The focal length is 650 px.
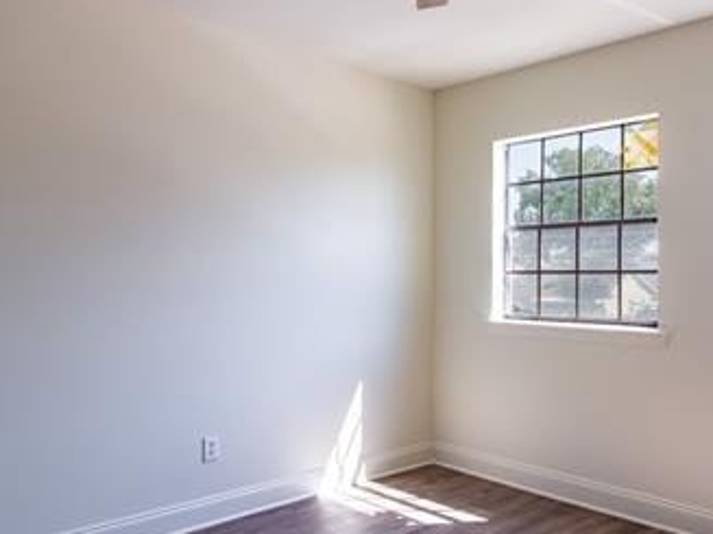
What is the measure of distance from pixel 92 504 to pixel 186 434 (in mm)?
485

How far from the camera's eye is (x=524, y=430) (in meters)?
3.85

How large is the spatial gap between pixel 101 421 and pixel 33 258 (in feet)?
2.62

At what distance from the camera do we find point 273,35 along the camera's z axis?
371 centimetres

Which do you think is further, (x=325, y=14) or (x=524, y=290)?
(x=524, y=290)

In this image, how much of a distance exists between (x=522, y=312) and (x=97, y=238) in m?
2.41

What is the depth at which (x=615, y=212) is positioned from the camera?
3481mm

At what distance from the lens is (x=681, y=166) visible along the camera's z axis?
3048mm

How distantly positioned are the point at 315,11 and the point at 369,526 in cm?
261

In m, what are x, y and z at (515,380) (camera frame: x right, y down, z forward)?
(1.00, 0.71, 3.93)

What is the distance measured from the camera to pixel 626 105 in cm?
331

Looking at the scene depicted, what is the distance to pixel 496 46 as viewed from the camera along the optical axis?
3.57m

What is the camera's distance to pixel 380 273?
4.27 m

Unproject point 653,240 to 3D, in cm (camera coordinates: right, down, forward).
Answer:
(161, -14, 327)

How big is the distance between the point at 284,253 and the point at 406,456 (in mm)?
1614

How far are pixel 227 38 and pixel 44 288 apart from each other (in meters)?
1.54

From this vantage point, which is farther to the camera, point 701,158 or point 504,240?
point 504,240

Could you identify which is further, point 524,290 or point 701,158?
point 524,290

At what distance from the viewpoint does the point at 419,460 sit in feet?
14.5

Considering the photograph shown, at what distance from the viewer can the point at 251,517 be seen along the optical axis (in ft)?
11.9

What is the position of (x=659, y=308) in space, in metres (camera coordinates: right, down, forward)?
(1.59, 0.22, 3.15)
